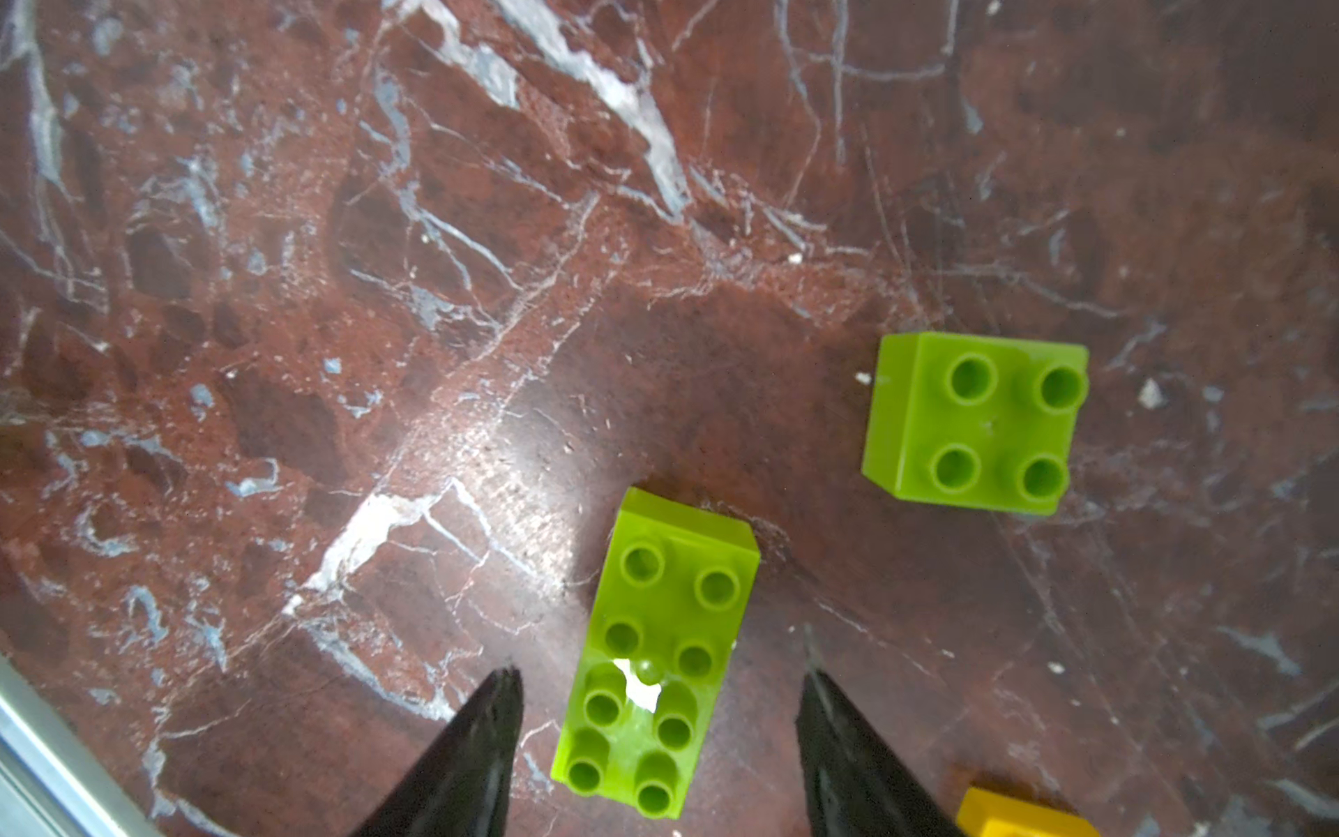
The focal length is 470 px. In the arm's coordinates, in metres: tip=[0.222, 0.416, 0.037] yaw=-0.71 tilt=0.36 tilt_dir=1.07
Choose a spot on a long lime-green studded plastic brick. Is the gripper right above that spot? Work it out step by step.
Long lime-green studded plastic brick: pixel (655, 667)
Where the gripper would land: (662, 660)
Gap right in the image ≈ -0.002 m
Gap up in the image ≈ -0.001 m
Image right, in the arm's axes = (cos(yaw), sin(yaw)) = (cos(-0.71), sin(-0.71)) = (0.758, -0.652)
Image up, in the arm's axes = (-sin(yaw), cos(yaw)) = (0.652, 0.758)
Move = gap right * image right + gap up * image up = -0.002 * (0.758, -0.652) + (-0.001) * (0.652, 0.758) = (-0.002, 0.001) m
Goal = tip + move = (0.222, 0.416) + (-0.002, 0.001) = (0.220, 0.417) m
Length of the move = sqrt((-0.002)^2 + 0.001^2) = 0.002 m
Lined up (within 0.02 m)? 0.002 < 0.02, so yes
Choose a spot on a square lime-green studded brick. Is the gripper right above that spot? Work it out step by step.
Square lime-green studded brick: pixel (971, 423)
Where the gripper would land: (662, 660)
Gap right in the image ≈ 0.061 m
Gap up in the image ≈ 0.051 m
Image right, in the arm's axes = (cos(yaw), sin(yaw)) = (cos(-0.71), sin(-0.71)) = (0.758, -0.652)
Image up, in the arm's axes = (-sin(yaw), cos(yaw)) = (0.652, 0.758)
Move = gap right * image right + gap up * image up = 0.061 * (0.758, -0.652) + 0.051 * (0.652, 0.758) = (0.079, -0.001) m
Goal = tip + move = (0.222, 0.416) + (0.079, -0.001) = (0.301, 0.415) m
Length of the move = sqrt(0.079^2 + (-0.001)^2) = 0.079 m
Lined up (within 0.02 m)? 0.079 >= 0.02, so no
